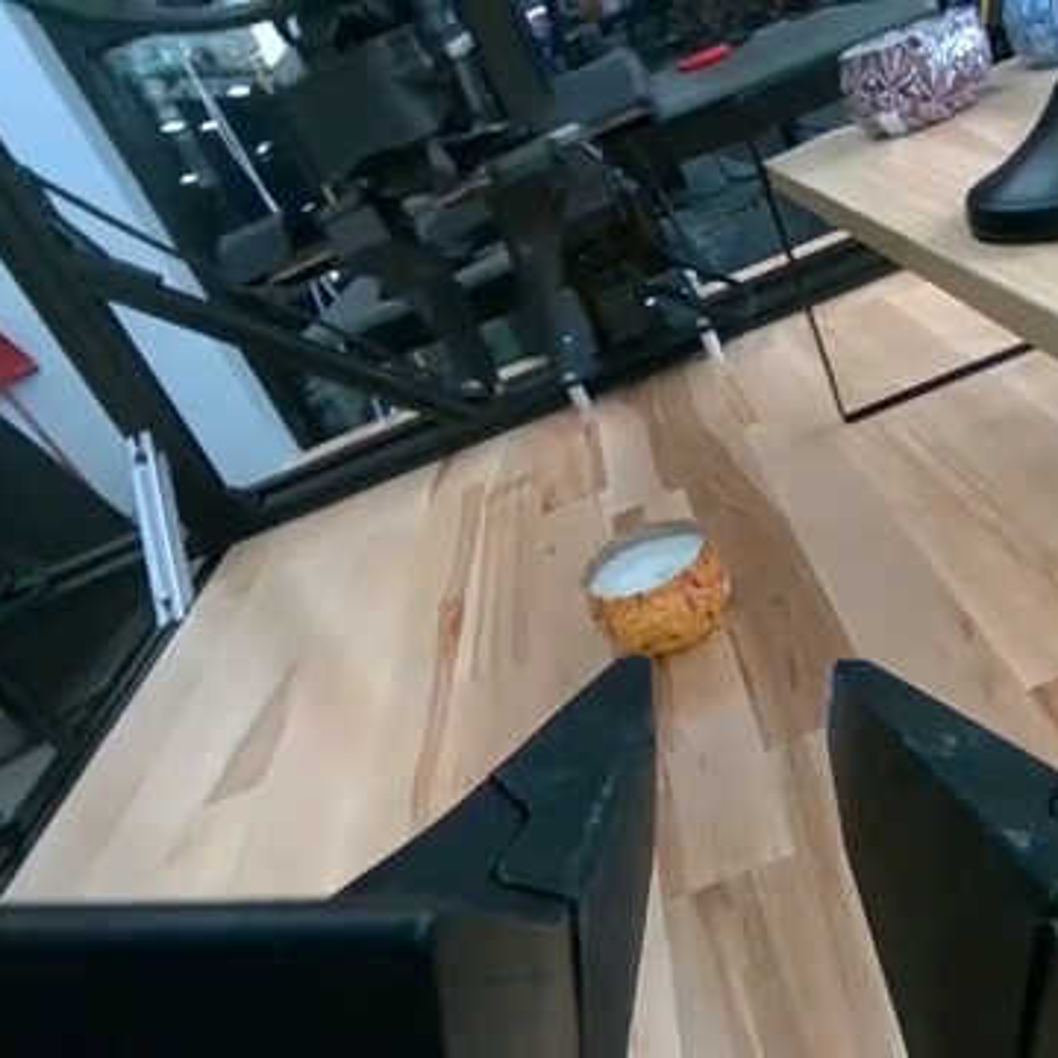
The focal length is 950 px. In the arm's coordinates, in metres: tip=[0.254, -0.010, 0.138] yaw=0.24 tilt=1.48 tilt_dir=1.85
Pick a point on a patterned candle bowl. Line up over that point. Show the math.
Patterned candle bowl: at (915, 74)
Where the gripper would land: below the picture
Error right in the picture ≈ 0.108 m
Error up in the picture ≈ 0.350 m
Picture right, in the arm's axes = (cos(yaw), sin(yaw)) = (cos(0.24), sin(0.24)) = (0.971, 0.238)
Picture up, in the arm's axes = (-sin(yaw), cos(yaw)) = (-0.238, 0.971)
Move = error right × picture right + error up × picture up = 0.108 × (0.971, 0.238) + 0.350 × (-0.238, 0.971) = (0.022, 0.366) m
Target = tip + move = (0.254, -0.010) + (0.022, 0.366) = (0.276, 0.356) m
Length of the move = √(0.022² + 0.366²) = 0.367 m
Lined up to begin with (within 0.02 m)? 0.367 ≥ 0.02, so no
